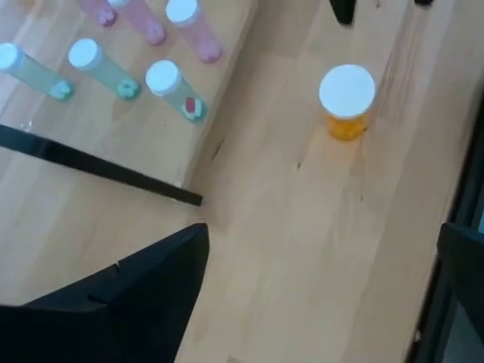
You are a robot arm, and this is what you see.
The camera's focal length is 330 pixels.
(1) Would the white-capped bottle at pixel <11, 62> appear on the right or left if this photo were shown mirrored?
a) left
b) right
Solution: b) right
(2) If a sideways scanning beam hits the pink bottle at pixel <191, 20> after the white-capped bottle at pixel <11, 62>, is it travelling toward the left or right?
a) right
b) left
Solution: a) right
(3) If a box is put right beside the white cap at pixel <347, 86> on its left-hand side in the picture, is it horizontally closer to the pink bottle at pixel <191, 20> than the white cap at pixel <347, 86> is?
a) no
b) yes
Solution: b) yes
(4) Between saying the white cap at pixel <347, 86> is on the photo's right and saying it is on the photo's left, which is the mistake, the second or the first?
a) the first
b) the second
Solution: b) the second
